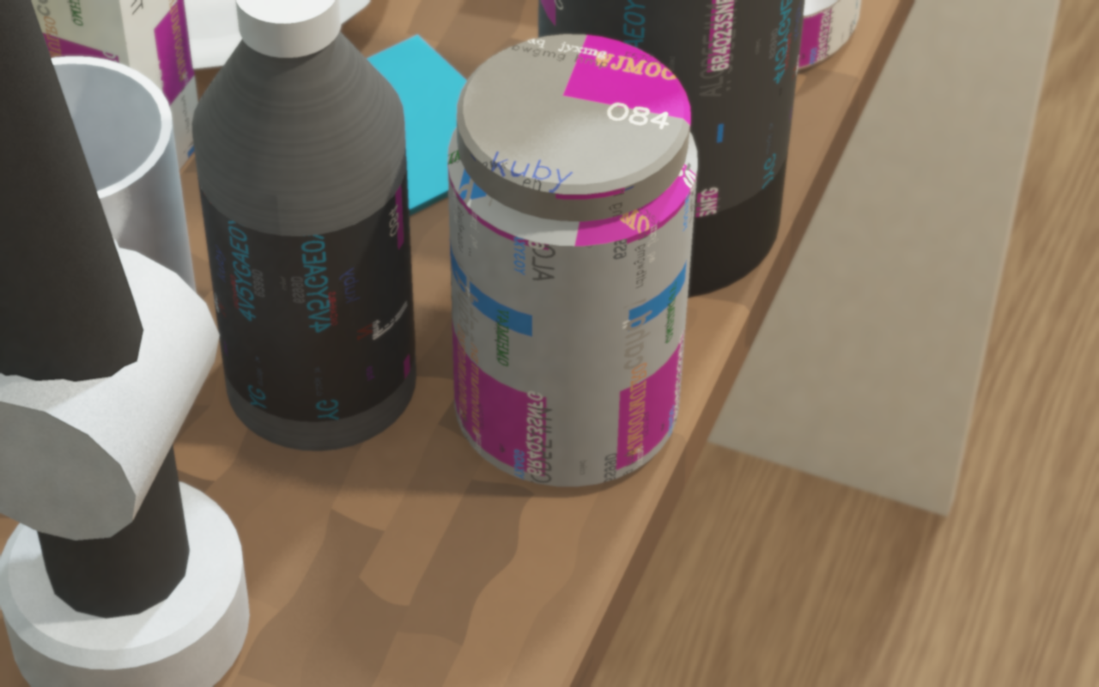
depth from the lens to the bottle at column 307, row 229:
732 millimetres
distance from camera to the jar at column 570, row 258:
713 millimetres
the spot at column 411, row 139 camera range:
904 millimetres
